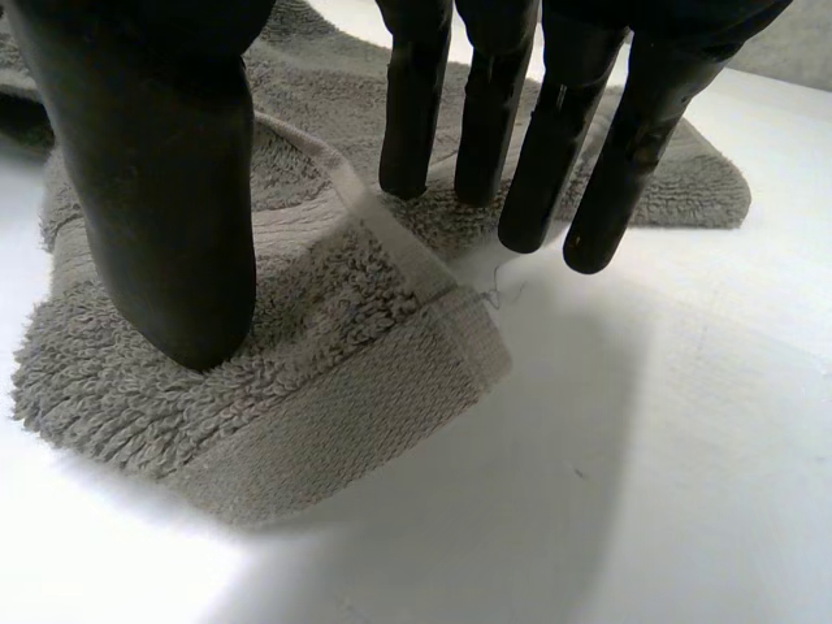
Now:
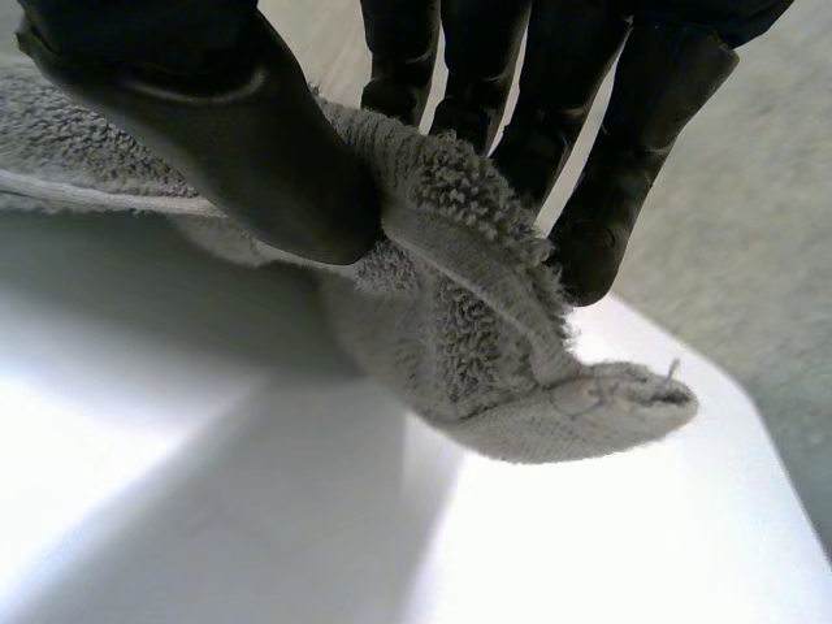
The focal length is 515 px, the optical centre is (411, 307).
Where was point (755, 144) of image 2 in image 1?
out of view
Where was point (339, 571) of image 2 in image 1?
out of view
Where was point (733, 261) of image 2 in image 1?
out of view
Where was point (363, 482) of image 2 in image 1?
out of view
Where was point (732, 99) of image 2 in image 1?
out of view
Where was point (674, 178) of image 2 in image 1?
out of view
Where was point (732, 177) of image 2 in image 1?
out of view
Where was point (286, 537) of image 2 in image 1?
out of view
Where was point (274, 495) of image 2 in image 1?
out of view
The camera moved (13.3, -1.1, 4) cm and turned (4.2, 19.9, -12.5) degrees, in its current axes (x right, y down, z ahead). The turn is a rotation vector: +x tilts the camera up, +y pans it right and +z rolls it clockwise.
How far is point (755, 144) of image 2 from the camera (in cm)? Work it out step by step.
Match in image 1: out of view, so can't triangulate
Estimated depth ≈ 53.6 cm
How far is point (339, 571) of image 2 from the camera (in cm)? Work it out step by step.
Match in image 1: out of view, so can't triangulate
Estimated depth ≈ 18.0 cm
